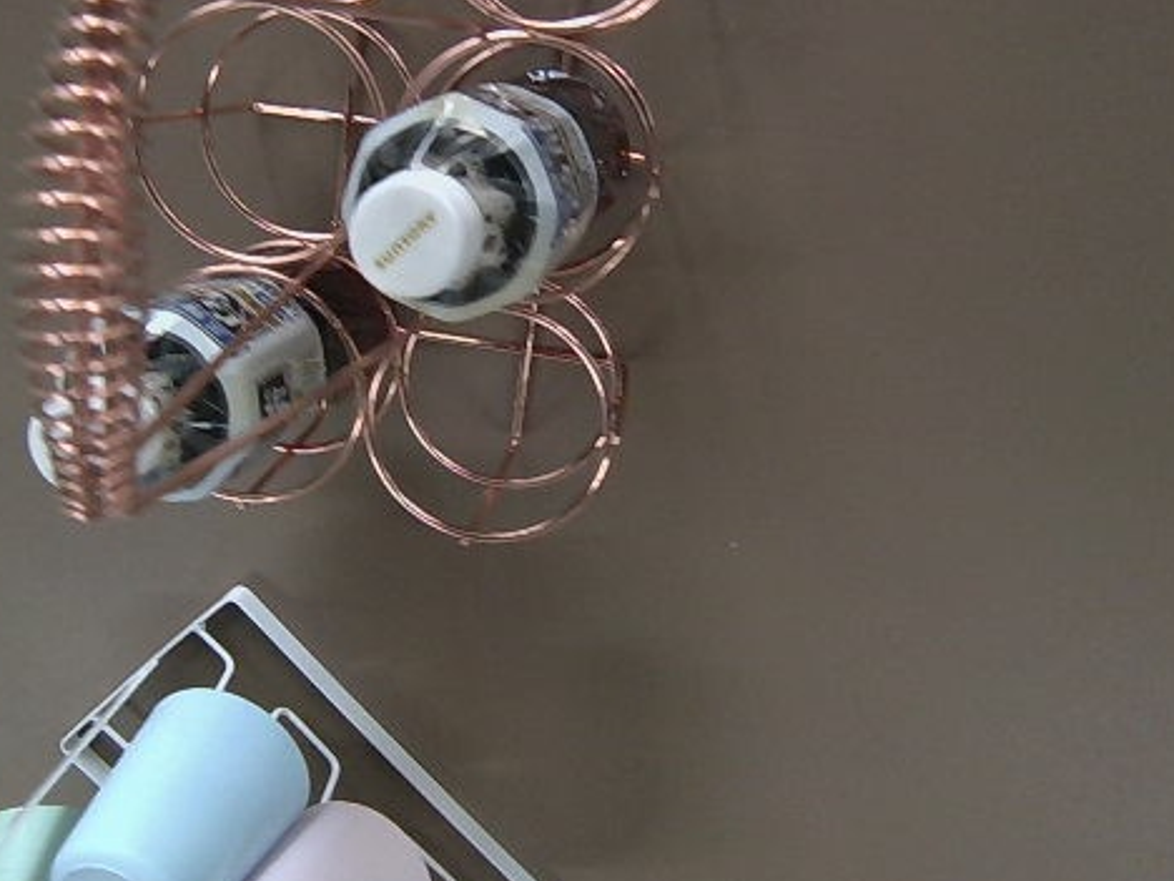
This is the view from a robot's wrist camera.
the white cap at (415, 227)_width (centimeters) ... 3.6
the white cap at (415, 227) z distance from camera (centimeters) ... 31.0
